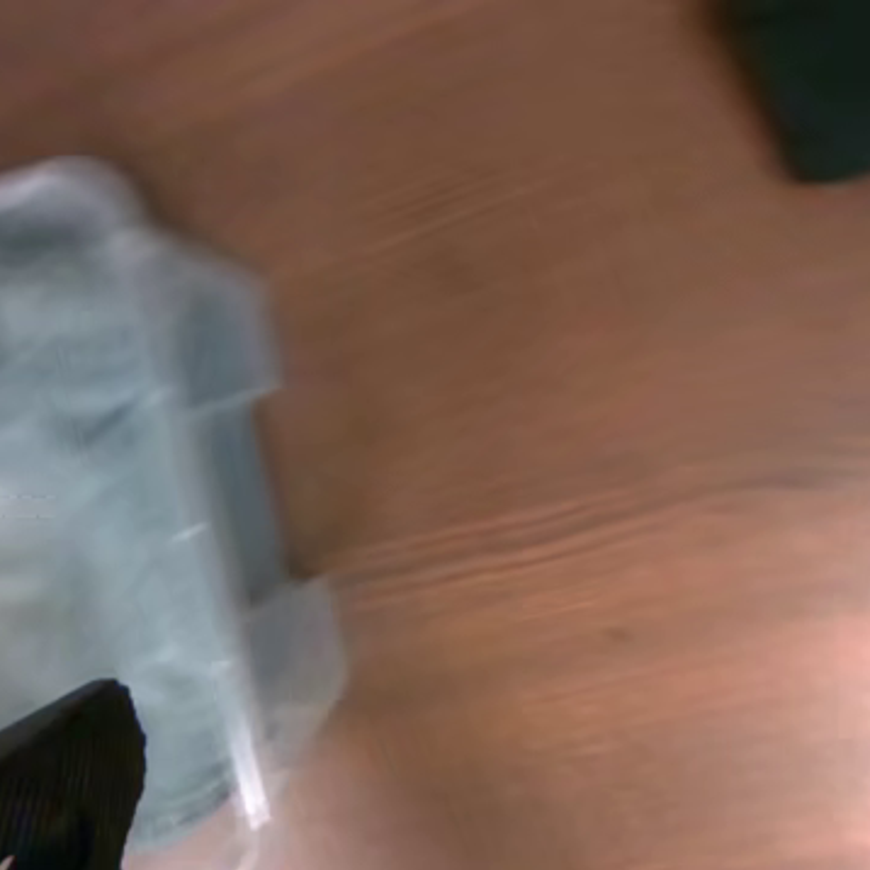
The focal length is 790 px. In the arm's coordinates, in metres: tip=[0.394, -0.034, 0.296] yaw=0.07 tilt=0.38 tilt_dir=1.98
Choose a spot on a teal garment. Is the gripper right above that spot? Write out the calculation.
Teal garment: at (866, 69)
Going straight down, the gripper lands at: (600, 460)
Gap right in the image ≈ 0.113 m
Gap up in the image ≈ 0.174 m
Image right, in the arm's axes = (cos(yaw), sin(yaw)) = (cos(0.07), sin(0.07)) = (0.998, 0.070)
Image up, in the arm's axes = (-sin(yaw), cos(yaw)) = (-0.070, 0.998)
Move = gap right × image right + gap up × image up = 0.113 × (0.998, 0.070) + 0.174 × (-0.070, 0.998) = (0.101, 0.182) m
New position = tip + move = (0.394, -0.034) + (0.101, 0.182) = (0.495, 0.148) m
Length of the move = √(0.101² + 0.182²) = 0.208 m
Lined up (within 0.02 m)? 0.208 ≥ 0.02, so no
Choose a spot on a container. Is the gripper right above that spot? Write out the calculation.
Container: at (13, 368)
Going straight down, the gripper lands at: (600, 460)
Gap right in the image ≈ -0.207 m
Gap up in the image ≈ 0.045 m
Image right, in the arm's axes = (cos(yaw), sin(yaw)) = (cos(0.07), sin(0.07)) = (0.998, 0.070)
Image up, in the arm's axes = (-sin(yaw), cos(yaw)) = (-0.070, 0.998)
Move = gap right × image right + gap up × image up = -0.207 × (0.998, 0.070) + 0.045 × (-0.070, 0.998) = (-0.210, 0.030) m
New position = tip + move = (0.394, -0.034) + (-0.210, 0.030) = (0.184, -0.004) m
Length of the move = √((-0.210)² + 0.030²) = 0.212 m
Lined up (within 0.02 m)? 0.212 ≥ 0.02, so no
